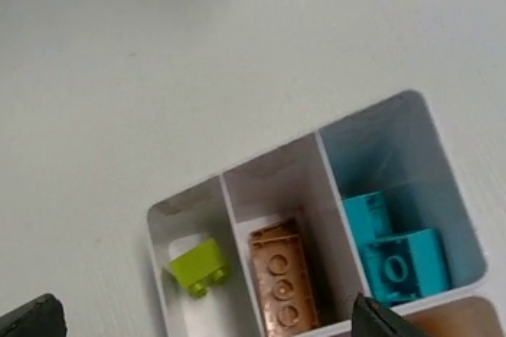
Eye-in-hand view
Operator: If a scanner moves across this frame right to left, which of the lime brick seen at [199, 267] or the orange brick seen at [283, 274] gets scanned earlier? Format: JSON
Robot: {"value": "the orange brick"}
Operator: Turn the picture a quarter turn counterclockwise: would the lime brick seen at [199, 267] be above or below the orange brick seen at [283, 274]? Format: JSON
Robot: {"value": "below"}
